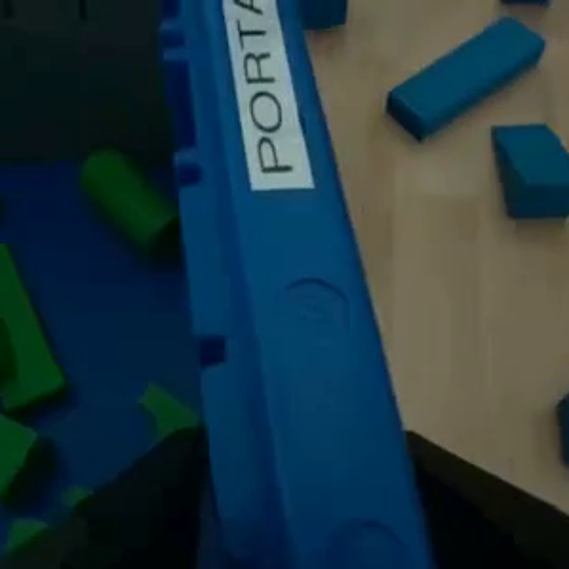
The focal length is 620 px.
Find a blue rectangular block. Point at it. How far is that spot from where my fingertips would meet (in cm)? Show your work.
Where the fingertips would meet: at (301, 456), depth ~ 11.0 cm
Blue rectangular block: at (499, 54), depth ~ 31.1 cm
Ahead = object depth - fingertip depth = 31.1 - 11.0 = 20.1 cm
Right of the fingertips ~ 12.0 cm
Down from the fingertips ~ -16.9 cm
Straight-line distance = sqrt(ahead**2 + right**2 + down**2) = sqrt(20.1**2 + 12.0**2 + (-16.9)**2) = 28.9 cm
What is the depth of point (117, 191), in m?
0.263
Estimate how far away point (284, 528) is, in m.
0.071
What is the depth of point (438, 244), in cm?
29.2
